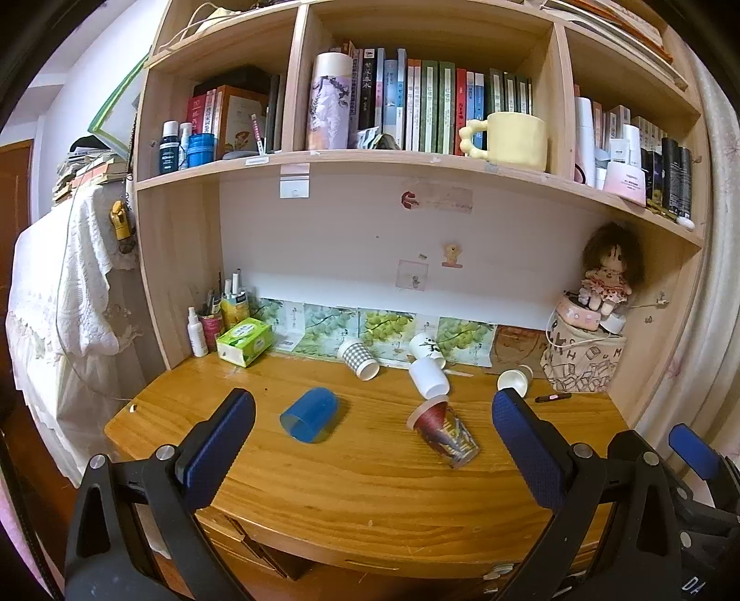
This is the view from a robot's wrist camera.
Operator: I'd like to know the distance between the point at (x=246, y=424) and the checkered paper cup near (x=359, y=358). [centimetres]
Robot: 51.3 centimetres.
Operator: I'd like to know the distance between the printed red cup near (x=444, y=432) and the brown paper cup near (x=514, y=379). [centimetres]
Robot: 24.0 centimetres.
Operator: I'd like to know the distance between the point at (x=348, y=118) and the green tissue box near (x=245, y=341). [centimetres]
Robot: 51.6 centimetres.
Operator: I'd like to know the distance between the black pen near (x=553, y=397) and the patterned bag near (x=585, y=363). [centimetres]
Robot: 11.6 centimetres.
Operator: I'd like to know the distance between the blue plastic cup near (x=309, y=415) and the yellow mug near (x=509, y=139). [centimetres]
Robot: 51.2 centimetres.
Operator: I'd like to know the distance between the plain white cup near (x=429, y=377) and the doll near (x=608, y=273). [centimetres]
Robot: 49.4 centimetres.
